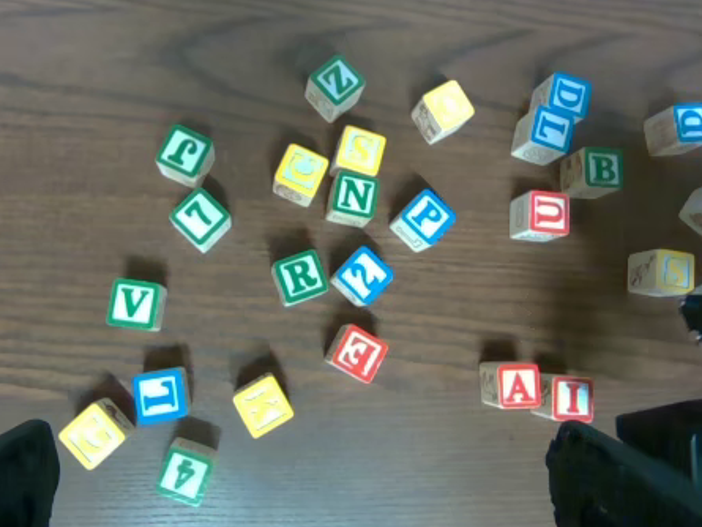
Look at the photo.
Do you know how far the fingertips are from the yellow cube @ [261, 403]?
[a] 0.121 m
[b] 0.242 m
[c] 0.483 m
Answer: [b]
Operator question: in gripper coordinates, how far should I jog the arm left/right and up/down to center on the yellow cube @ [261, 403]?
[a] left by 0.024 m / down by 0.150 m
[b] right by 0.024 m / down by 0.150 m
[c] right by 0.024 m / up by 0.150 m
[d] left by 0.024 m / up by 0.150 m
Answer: [a]
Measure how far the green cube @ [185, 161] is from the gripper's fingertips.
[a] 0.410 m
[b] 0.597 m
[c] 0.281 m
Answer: [c]
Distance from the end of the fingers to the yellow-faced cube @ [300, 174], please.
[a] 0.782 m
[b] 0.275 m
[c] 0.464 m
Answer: [b]
